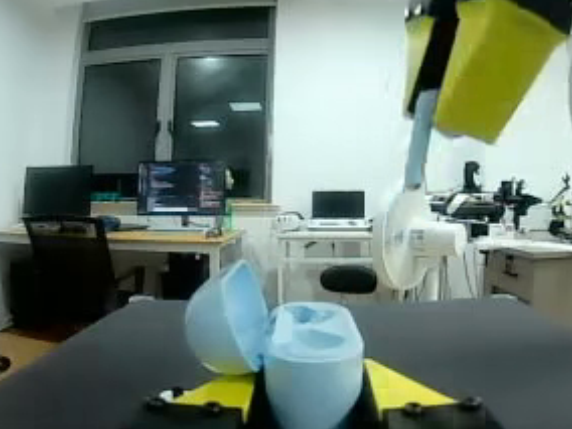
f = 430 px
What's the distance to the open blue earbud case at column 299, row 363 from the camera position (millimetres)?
Approximately 97mm
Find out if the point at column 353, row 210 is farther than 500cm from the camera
Nope
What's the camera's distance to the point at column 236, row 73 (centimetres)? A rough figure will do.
Approximately 295cm
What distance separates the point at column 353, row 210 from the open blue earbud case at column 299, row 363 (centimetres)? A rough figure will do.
Approximately 257cm
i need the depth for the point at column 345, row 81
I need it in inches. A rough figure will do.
Approximately 110in
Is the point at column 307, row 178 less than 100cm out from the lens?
Nope
